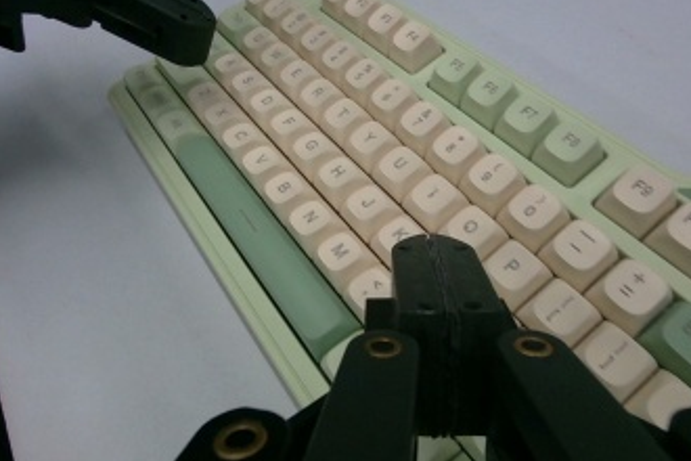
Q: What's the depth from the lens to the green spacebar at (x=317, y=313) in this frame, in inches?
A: The green spacebar at (x=317, y=313) is at a depth of 5.8 inches.
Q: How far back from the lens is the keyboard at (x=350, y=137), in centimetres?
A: The keyboard at (x=350, y=137) appears at a camera distance of 18.3 centimetres.
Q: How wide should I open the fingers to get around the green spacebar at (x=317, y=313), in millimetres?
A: A gripper closing on the green spacebar at (x=317, y=313) needs an opening of about 17 millimetres.
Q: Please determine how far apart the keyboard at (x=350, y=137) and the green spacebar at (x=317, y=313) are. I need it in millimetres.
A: The distance from the keyboard at (x=350, y=137) to the green spacebar at (x=317, y=313) is 75 millimetres.
